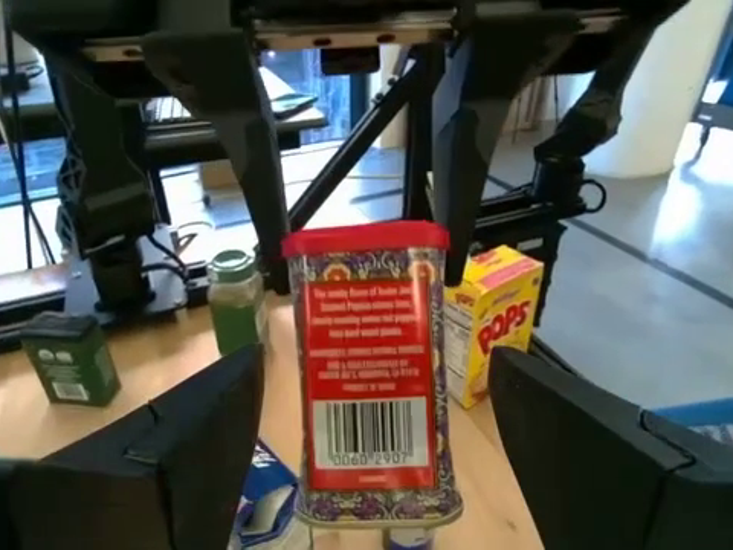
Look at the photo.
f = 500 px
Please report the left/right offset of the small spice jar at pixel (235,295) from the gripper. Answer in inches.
left by 3.7
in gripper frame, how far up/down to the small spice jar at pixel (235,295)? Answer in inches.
down by 4.2
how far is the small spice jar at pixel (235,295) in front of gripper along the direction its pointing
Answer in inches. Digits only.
12.2
